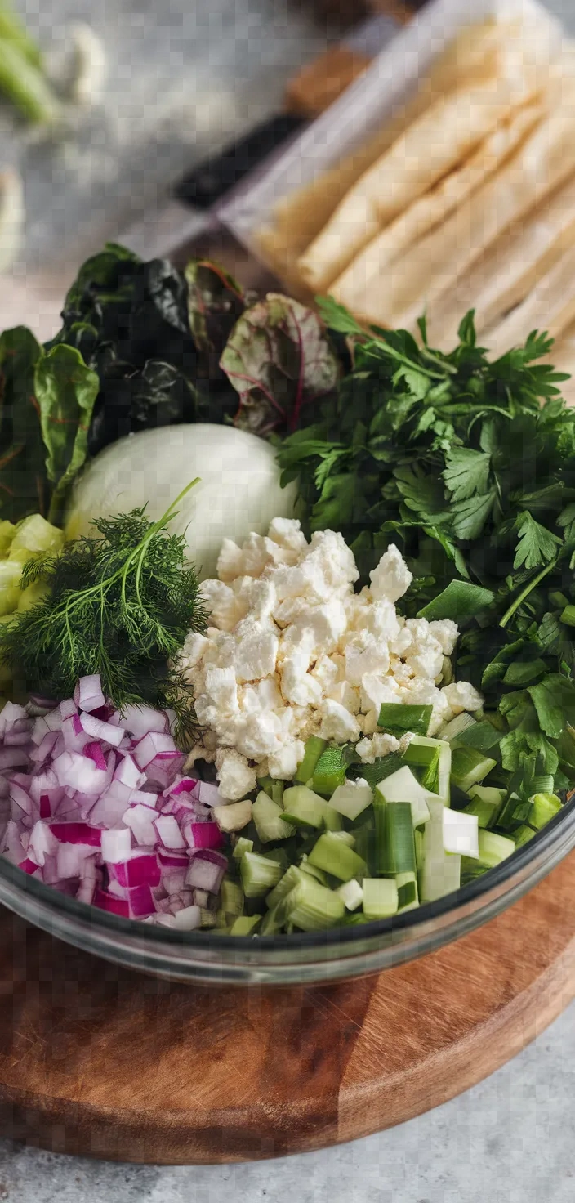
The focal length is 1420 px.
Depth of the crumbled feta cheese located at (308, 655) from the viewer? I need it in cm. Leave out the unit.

48.1

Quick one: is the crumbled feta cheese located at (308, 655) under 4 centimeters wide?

No.

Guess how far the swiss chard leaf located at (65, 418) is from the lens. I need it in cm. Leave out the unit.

56.9

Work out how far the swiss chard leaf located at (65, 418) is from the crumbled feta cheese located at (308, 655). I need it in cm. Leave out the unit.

15.9

